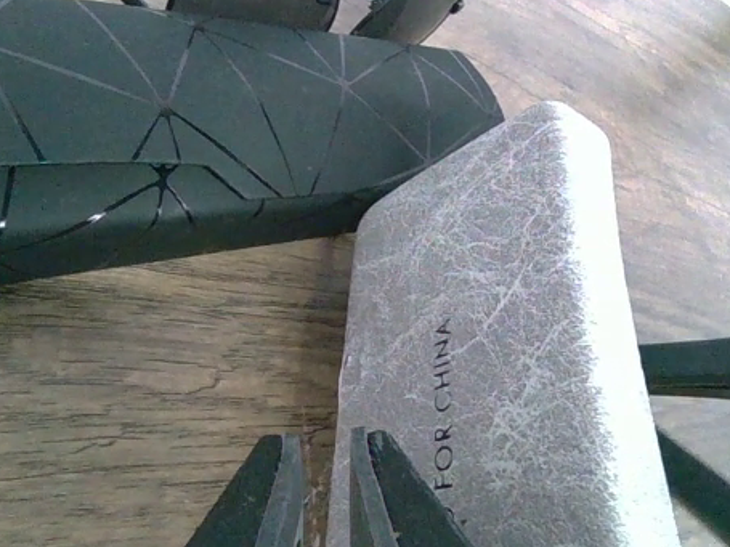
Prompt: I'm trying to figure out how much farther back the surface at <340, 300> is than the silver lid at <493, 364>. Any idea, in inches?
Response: 2.8

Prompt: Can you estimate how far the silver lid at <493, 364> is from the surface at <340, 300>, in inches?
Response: 3.0

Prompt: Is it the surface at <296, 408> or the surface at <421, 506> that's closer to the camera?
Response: surface at <421, 506>

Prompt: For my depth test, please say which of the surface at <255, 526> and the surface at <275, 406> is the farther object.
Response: surface at <275, 406>

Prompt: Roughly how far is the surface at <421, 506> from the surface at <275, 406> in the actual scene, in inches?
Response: 3.7

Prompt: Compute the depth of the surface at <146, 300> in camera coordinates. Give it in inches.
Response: 5.8

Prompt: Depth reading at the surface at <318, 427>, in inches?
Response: 6.5

